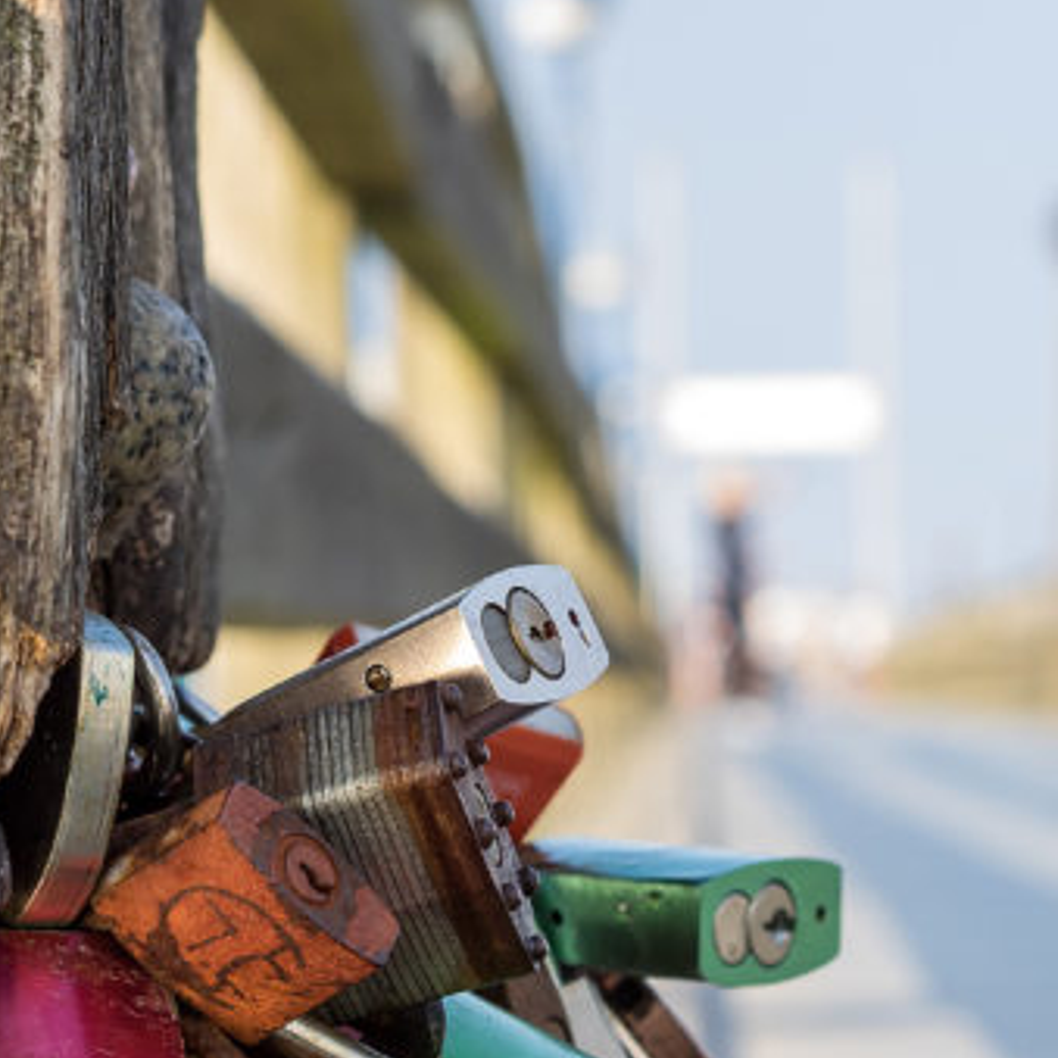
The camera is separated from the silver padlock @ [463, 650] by 42.5 centimetres.
